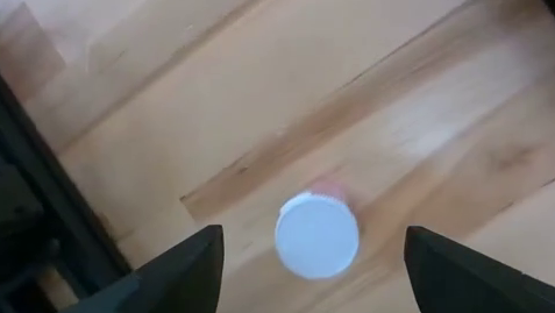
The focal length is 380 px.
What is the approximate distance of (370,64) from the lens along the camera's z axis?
0.168 metres

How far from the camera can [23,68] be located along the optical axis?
194 mm

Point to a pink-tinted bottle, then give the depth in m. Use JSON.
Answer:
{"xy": [315, 236], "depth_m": 0.117}

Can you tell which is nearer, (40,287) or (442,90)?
(442,90)

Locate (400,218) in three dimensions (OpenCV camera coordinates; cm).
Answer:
(5.7, 2.9, 17.3)

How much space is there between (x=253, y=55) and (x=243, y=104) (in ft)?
0.074

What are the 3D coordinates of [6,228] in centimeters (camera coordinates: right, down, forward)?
(-11.4, 3.0, 15.7)

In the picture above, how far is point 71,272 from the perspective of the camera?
182 mm

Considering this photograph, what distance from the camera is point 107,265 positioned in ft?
0.599

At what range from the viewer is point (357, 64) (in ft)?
0.555

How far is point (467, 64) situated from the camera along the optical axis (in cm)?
16.2

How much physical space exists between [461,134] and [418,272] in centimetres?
9.2

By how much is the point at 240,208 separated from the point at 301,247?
70mm

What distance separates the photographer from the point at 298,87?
0.174 m

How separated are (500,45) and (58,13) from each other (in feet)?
0.672

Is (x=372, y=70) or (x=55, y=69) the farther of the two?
(x=55, y=69)

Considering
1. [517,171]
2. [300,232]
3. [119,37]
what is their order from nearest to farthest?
[300,232], [517,171], [119,37]

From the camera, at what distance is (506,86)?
161 millimetres
